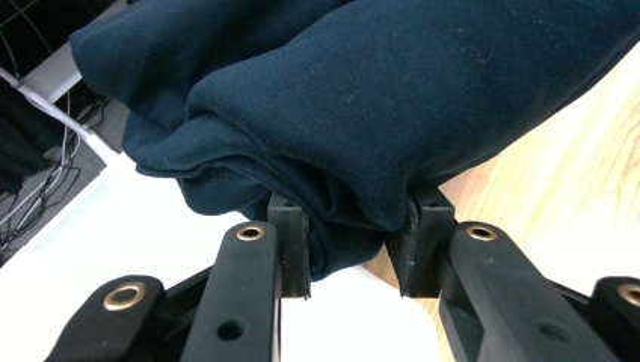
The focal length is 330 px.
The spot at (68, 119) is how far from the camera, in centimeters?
Its depth is about 162.6 centimeters.
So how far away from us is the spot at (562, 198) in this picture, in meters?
The camera is 0.239 meters from the spot at (562, 198).
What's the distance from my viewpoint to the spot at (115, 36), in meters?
Maybe 0.138 meters.
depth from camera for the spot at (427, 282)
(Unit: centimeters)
8.8 centimeters.
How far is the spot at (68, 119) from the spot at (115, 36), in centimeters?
Approximately 190.9 centimeters.
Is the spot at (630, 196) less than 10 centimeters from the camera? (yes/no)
no
